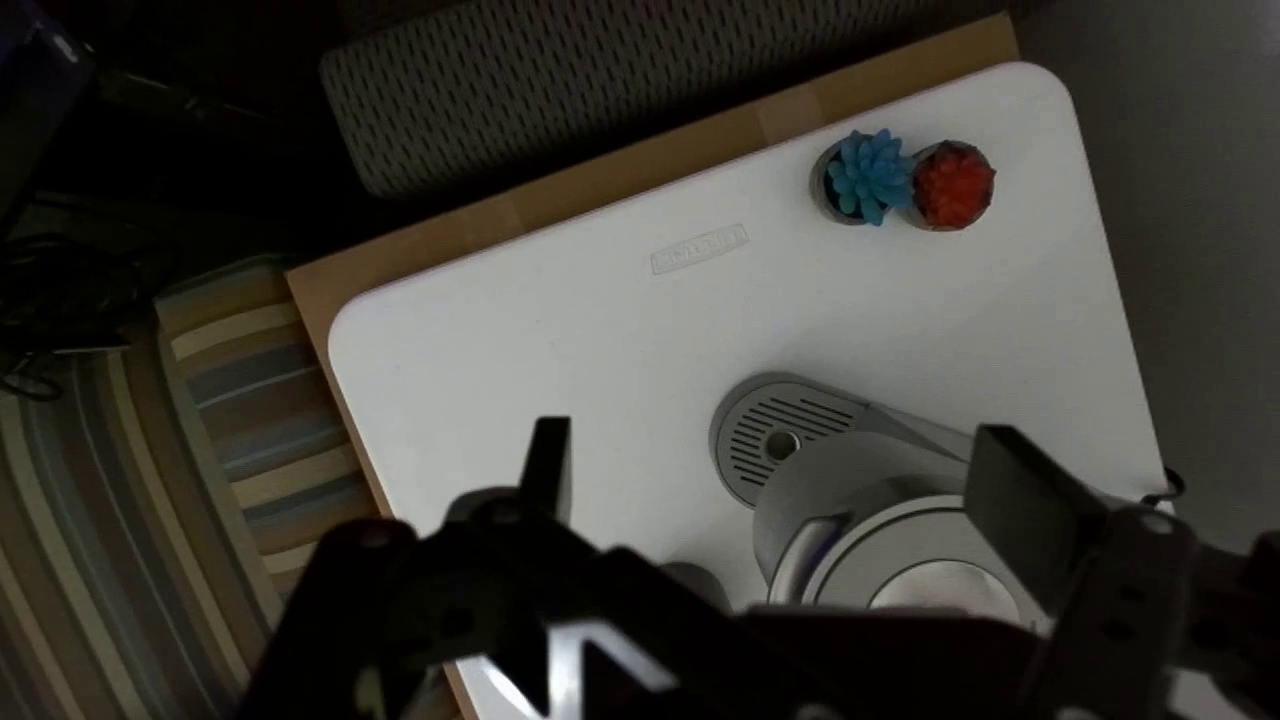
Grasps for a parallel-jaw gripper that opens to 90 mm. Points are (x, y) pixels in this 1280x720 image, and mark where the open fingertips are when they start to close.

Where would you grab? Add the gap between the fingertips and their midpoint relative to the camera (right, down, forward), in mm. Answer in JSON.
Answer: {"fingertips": [[831, 222], [926, 131]], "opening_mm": 90, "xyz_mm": [168, -131, 518]}

